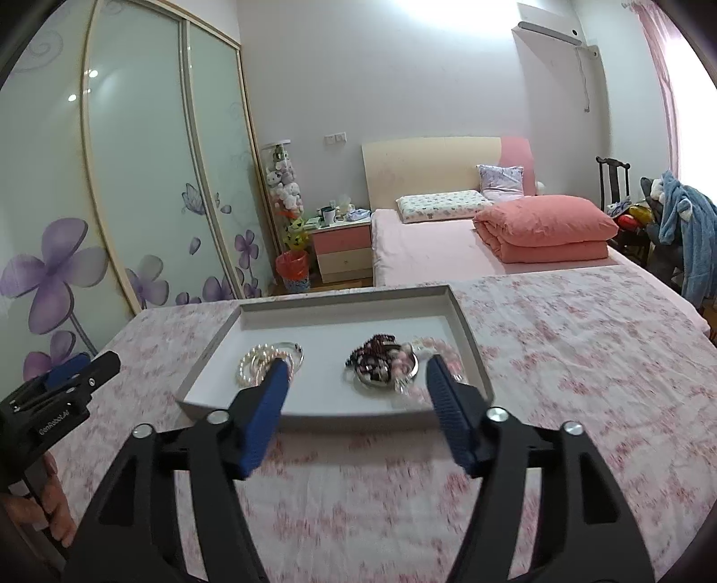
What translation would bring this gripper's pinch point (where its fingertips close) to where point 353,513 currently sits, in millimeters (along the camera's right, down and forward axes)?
(-4, 133, 31)

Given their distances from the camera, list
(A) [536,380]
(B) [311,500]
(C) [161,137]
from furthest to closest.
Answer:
(C) [161,137] > (A) [536,380] > (B) [311,500]

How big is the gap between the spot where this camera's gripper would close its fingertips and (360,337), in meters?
0.228

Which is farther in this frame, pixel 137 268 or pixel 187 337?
pixel 137 268

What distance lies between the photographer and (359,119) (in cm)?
192.4

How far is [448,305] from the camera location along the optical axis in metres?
0.370

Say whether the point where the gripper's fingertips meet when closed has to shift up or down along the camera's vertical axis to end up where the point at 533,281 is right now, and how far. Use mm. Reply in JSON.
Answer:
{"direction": "up", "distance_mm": 53}

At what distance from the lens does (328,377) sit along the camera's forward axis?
11.83 inches

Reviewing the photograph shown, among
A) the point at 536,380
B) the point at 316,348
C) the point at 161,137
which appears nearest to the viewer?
the point at 536,380

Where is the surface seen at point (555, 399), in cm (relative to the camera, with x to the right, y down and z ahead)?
(19.8, 10.9, 20.9)

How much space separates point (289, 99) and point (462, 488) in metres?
2.513

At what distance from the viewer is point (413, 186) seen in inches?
82.34

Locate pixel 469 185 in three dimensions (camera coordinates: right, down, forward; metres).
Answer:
(0.924, -0.869, 2.041)

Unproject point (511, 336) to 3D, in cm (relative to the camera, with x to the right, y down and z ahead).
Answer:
(19.3, 5.7, 30.7)

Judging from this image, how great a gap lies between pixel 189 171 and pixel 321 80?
134.4 cm

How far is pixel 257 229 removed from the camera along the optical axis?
2.064m

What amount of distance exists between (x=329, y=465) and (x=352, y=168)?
2236 millimetres

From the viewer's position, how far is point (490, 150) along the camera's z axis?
6.225 ft

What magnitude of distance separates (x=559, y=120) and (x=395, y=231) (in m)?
2.080

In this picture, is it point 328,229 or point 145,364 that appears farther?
point 328,229

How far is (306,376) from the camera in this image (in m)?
0.307

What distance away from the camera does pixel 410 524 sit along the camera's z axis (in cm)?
14.5

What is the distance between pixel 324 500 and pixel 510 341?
27.1cm

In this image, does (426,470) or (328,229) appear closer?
(426,470)

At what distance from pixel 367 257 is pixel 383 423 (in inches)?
75.27

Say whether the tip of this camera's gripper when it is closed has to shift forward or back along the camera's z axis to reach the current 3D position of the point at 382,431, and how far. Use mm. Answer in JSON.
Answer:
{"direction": "forward", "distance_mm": 92}

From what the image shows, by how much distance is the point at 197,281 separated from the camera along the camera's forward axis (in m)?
1.312
